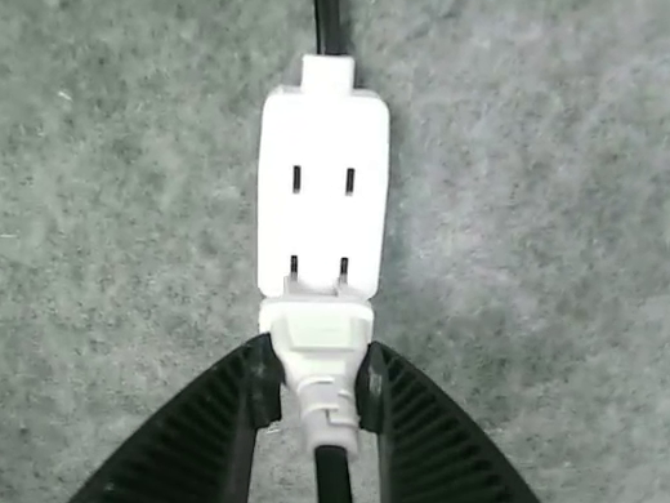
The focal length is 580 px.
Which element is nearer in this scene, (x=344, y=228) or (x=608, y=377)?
(x=344, y=228)

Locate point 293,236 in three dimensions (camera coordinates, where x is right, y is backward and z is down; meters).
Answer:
(-0.009, -0.131, -0.003)

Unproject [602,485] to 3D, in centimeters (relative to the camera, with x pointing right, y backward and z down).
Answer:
(9.1, -19.4, 7.9)

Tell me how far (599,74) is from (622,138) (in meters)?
0.018

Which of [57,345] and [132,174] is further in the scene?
[57,345]

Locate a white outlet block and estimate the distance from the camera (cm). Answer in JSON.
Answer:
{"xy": [320, 191], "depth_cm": 12.8}

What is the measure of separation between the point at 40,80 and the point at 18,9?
0.016 metres

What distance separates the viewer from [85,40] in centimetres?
13.9

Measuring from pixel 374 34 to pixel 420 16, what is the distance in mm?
11

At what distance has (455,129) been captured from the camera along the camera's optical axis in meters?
0.144

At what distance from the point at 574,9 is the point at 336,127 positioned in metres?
0.061

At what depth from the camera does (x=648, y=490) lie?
0.194m

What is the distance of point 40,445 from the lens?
0.192m

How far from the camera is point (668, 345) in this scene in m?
0.169

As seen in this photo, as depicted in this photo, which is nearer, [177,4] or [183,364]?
[177,4]

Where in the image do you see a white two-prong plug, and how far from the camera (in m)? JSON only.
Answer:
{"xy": [315, 324], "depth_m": 0.130}

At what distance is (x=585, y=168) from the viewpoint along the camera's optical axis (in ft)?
0.482

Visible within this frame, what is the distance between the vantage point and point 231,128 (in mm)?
146

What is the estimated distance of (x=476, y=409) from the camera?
18.1 centimetres
